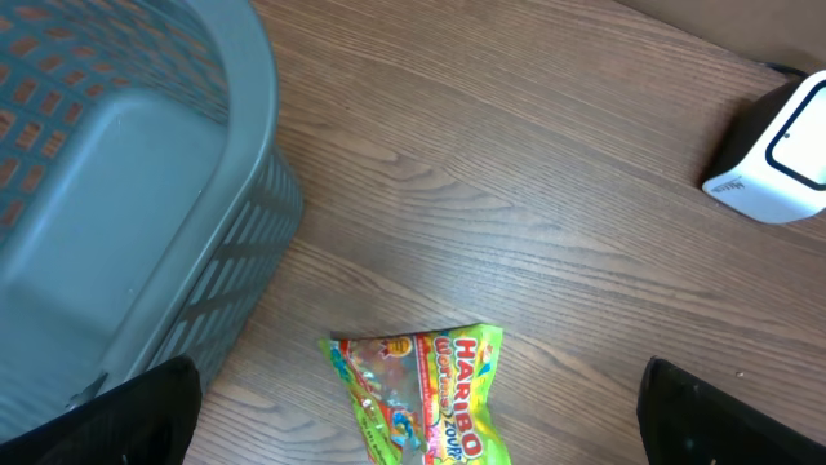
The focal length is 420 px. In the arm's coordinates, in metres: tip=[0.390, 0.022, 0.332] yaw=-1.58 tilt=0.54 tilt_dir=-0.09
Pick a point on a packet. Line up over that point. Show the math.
Packet: pixel (417, 376)
Spot straight below the gripper: (399, 292)
Offset right in the image ≈ 0.018 m
Offset up in the image ≈ -0.075 m
Image right, in the arm's axes = (cos(yaw), sin(yaw)) = (cos(-1.58), sin(-1.58)) = (-0.009, -1.000)
Image up, in the arm's axes = (-sin(yaw), cos(yaw)) = (1.000, -0.009)
Move = offset right × image right + offset up × image up = 0.018 × (-0.009, -1.000) + (-0.075) × (1.000, -0.009) = (-0.075, -0.017) m
Goal = tip + move = (0.390, 0.022) + (-0.075, -0.017) = (0.315, 0.005) m
Length of the move = √((-0.075)² + (-0.017)²) = 0.077 m
Lined up already (within 0.02 m)? 0.077 ≥ 0.02, so no
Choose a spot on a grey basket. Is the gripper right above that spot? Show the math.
Grey basket: pixel (150, 195)
Spot straight below the gripper: (399, 292)
Offset right in the image ≈ -0.260 m
Offset up in the image ≈ 0.098 m
Image right, in the arm's axes = (cos(yaw), sin(yaw)) = (cos(-1.58), sin(-1.58)) = (-0.009, -1.000)
Image up, in the arm's axes = (-sin(yaw), cos(yaw)) = (1.000, -0.009)
Move = offset right × image right + offset up × image up = -0.260 × (-0.009, -1.000) + 0.098 × (1.000, -0.009) = (0.100, 0.259) m
Goal = tip + move = (0.390, 0.022) + (0.100, 0.259) = (0.490, 0.281) m
Length of the move = √(0.100² + 0.259²) = 0.278 m
Lined up (within 0.02 m)? 0.278 ≥ 0.02, so no
